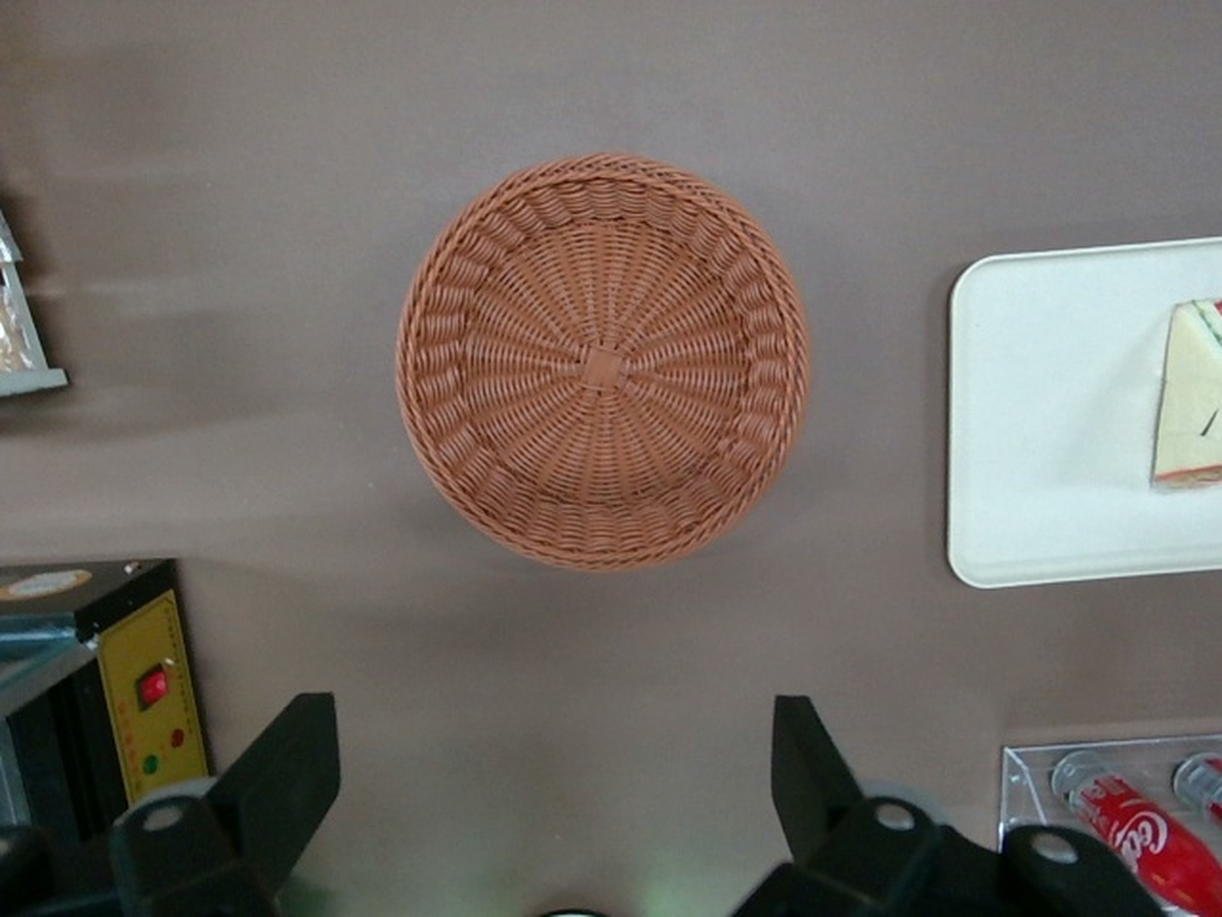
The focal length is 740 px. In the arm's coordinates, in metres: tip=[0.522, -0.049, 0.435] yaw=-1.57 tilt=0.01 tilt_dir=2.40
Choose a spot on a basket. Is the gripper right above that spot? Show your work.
Basket: at (604, 371)
Spot straight below the gripper: (601, 441)
Error right in the image ≈ 0.003 m
Error up in the image ≈ 0.054 m
Image right, in the arm's axes = (cos(yaw), sin(yaw)) = (cos(-1.57), sin(-1.57)) = (0.001, -1.000)
Image up, in the arm's axes = (-sin(yaw), cos(yaw)) = (1.000, 0.001)
Move = error right × image right + error up × image up = 0.003 × (0.001, -1.000) + 0.054 × (1.000, 0.001) = (0.054, -0.003) m
New position = tip + move = (0.522, -0.049) + (0.054, -0.003) = (0.576, -0.052) m
Distance to move = √(0.054² + (-0.003)²) = 0.054 m
Lined up (within 0.02 m)? 0.054 ≥ 0.02, so no
